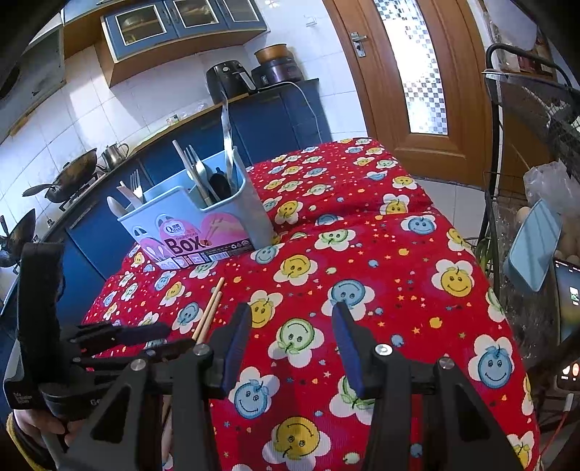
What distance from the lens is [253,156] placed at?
102.8 cm

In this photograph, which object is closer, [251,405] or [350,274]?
[251,405]

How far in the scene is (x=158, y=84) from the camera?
0.890m

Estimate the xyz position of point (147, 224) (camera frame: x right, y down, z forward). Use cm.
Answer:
(-17.7, -3.4, 23.2)

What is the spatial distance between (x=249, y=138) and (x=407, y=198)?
952 mm

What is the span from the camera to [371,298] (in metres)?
0.155

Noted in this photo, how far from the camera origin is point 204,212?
0.218m

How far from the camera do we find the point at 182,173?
24.9cm

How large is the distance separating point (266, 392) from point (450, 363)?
0.112 m

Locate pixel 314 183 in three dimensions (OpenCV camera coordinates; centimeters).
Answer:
(3.6, -10.4, 32.4)

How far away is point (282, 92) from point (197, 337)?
1.306 meters

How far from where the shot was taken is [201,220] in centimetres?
22.5

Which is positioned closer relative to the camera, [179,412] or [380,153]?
[179,412]

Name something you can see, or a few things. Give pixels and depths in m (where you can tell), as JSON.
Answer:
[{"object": "black wire rack", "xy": [526, 152]}, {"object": "wooden door", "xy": [417, 73]}, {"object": "blue counter", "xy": [109, 232], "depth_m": 0.604}]

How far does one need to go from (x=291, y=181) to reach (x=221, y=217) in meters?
0.173

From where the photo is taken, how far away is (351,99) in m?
1.170

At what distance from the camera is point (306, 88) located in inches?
45.65

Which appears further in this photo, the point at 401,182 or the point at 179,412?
the point at 401,182
